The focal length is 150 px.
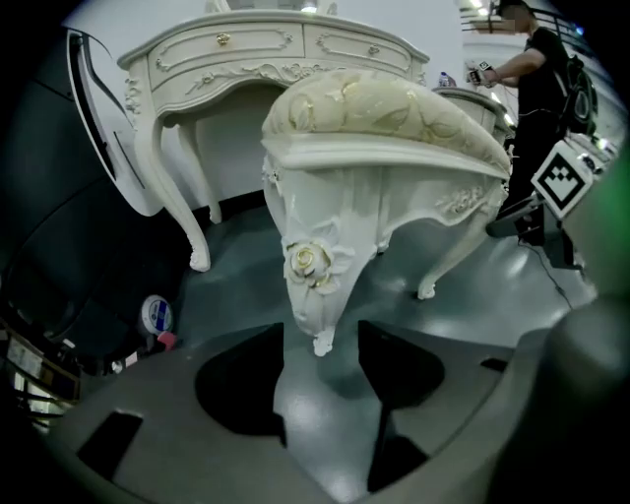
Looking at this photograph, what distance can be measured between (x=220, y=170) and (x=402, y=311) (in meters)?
0.744

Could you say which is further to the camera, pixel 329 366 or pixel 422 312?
pixel 422 312

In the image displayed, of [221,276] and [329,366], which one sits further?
[221,276]

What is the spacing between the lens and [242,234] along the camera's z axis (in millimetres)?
507

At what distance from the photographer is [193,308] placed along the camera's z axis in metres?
0.335

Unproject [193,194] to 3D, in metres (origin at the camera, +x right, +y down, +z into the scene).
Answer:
(-0.421, -0.195, 0.402)

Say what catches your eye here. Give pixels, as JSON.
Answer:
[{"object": "table", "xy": [265, 49]}]

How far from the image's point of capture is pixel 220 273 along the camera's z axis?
0.411 metres

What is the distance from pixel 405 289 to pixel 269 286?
0.383 meters

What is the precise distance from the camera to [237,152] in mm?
425

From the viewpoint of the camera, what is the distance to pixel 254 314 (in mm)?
346

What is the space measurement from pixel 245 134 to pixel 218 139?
9.4 cm

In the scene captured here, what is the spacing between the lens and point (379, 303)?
0.364m

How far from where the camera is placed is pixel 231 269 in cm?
42.1

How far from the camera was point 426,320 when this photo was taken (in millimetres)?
328

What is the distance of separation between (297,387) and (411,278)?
1.371 ft

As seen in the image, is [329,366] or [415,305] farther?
[415,305]

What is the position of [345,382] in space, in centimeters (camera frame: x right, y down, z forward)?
(5.9, 27.9, 25.3)
